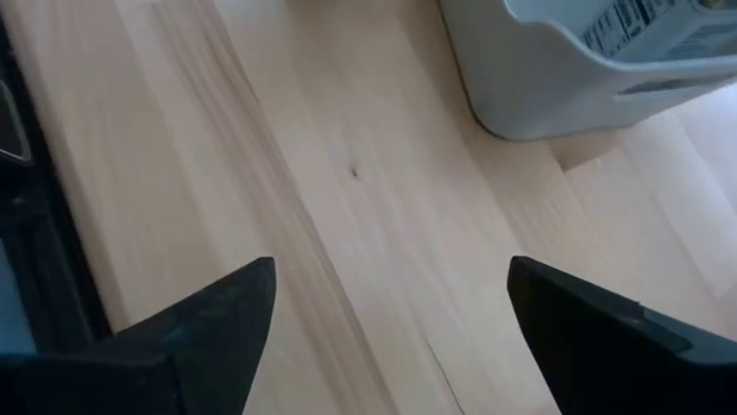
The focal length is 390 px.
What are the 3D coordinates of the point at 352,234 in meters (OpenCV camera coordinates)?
(-0.008, 0.013, 0.189)

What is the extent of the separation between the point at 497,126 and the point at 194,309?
0.584 feet

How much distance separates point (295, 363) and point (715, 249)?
0.24 m

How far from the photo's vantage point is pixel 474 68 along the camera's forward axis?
8.02 inches

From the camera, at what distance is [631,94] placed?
0.17 metres

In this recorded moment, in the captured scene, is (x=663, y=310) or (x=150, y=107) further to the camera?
(x=150, y=107)

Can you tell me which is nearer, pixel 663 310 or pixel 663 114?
pixel 663 310

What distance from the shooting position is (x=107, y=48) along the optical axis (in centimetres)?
19.0

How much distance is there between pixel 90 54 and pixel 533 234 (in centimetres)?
24.2

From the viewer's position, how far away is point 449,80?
219mm

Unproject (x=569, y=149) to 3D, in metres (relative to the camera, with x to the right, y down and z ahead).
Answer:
(0.115, -0.033, 0.221)

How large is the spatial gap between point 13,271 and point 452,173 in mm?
202

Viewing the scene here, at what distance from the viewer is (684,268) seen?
0.704ft

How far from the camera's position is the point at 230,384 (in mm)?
78

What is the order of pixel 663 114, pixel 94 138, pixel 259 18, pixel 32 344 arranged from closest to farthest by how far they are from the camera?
pixel 32 344, pixel 94 138, pixel 259 18, pixel 663 114

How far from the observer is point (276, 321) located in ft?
0.57

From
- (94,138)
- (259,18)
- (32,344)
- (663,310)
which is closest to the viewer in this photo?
(663,310)

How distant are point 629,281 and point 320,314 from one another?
0.541 ft

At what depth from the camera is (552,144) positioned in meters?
0.22

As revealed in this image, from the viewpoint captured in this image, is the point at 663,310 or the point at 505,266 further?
the point at 505,266

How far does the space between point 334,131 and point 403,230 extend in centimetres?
6.2

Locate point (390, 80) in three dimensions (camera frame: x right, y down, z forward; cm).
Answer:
(1.2, -7.0, 21.2)

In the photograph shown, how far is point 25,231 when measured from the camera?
0.16 m
